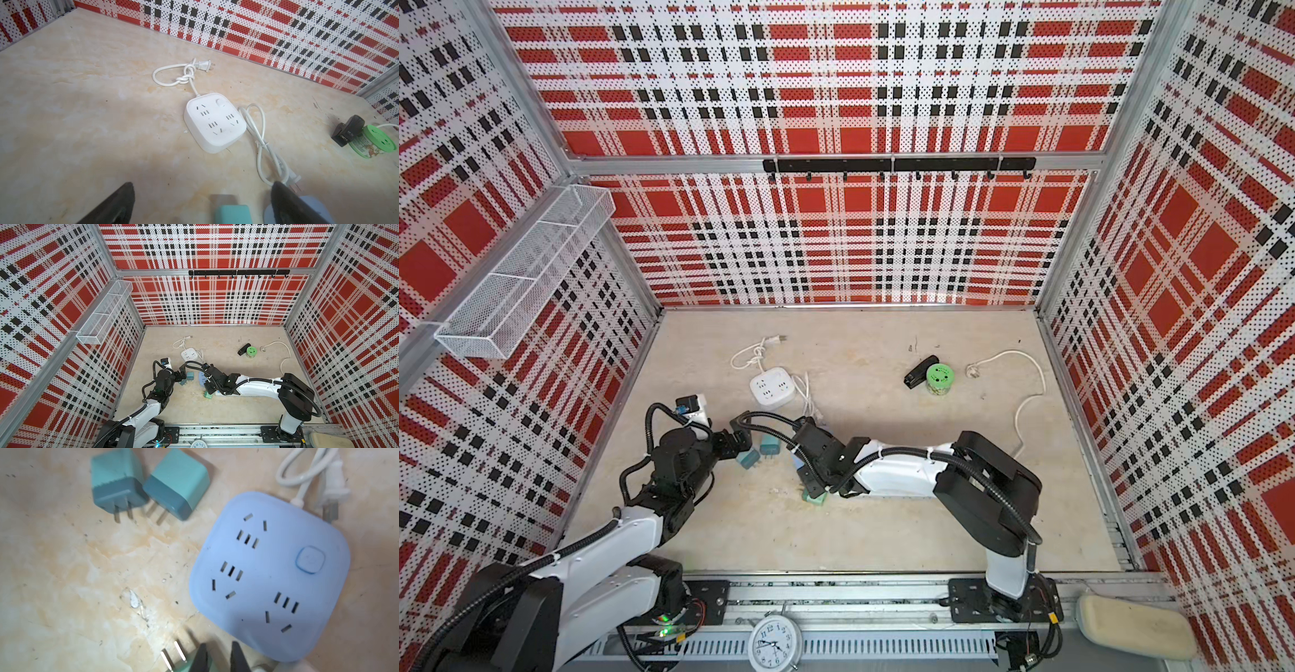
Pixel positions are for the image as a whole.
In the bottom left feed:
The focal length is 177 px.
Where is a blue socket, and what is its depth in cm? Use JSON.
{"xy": [269, 575], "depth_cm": 12.4}
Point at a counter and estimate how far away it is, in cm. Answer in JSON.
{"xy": [42, 591], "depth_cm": 17.7}
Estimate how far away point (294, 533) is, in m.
0.13
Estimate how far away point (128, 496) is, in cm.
15.7
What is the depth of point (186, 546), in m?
0.17
